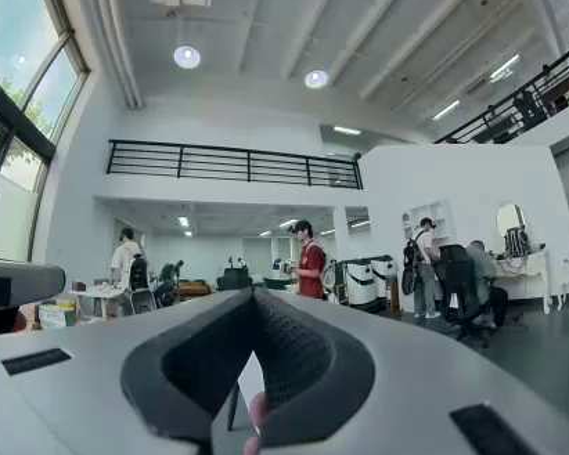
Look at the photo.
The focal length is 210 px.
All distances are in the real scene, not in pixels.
The estimated distance from point (193,83) to point (151,114) is 1.27 metres.
Between point (152,212) and point (151,114), the one that lies farther from the camera is point (152,212).
The camera depth at point (193,83) is 3.88 metres.
The camera sees point (398,46) at a depth of 3.81 metres.
Point (299,43) appears at a camera distance of 3.64 metres.
As the crow flies, point (398,46) to point (406,44) is 0.22 metres.
The estimated depth of point (406,44) from the camera is 3.69 metres.
